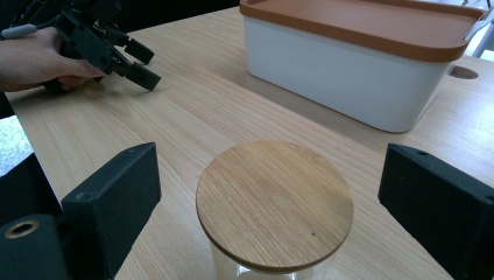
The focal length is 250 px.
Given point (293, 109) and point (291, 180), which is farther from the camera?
point (293, 109)

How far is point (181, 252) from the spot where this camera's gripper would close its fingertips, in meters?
0.108

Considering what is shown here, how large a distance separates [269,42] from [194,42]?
22.4 cm

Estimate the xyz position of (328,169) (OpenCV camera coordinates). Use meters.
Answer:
(0.039, 0.014, 0.120)

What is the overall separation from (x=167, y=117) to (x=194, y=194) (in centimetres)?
12.4

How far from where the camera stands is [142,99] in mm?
330

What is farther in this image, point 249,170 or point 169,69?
point 169,69

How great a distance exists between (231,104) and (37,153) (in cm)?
21.0

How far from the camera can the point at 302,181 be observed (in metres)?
0.114

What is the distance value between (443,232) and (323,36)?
0.239 metres

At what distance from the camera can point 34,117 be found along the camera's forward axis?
0.301 metres

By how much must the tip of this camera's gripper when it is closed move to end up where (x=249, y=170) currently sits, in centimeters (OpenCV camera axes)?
(-0.7, 0.6, 0.7)

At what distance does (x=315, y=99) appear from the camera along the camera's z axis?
31.6cm

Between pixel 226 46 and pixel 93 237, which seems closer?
pixel 93 237

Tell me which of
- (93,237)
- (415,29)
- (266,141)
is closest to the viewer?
(93,237)

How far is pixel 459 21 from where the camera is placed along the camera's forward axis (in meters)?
0.285

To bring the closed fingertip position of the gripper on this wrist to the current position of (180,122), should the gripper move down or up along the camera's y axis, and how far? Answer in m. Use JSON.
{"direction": "up", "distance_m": 0.030}

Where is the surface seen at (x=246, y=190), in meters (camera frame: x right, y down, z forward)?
(0.000, 0.022, 0.110)

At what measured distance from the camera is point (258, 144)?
0.134m

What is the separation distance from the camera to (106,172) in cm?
7.1

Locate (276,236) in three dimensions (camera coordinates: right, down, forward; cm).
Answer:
(1.1, 3.6, 9.4)

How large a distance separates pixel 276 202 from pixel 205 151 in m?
0.158

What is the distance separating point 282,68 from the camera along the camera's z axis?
0.327 meters

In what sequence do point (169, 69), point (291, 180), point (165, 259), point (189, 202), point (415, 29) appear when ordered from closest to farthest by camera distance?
point (291, 180)
point (165, 259)
point (189, 202)
point (415, 29)
point (169, 69)

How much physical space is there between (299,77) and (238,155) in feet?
0.718

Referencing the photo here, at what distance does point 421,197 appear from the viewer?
0.076m

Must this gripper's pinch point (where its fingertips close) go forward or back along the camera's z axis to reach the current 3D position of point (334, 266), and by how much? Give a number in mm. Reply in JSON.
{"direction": "forward", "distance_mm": 55}
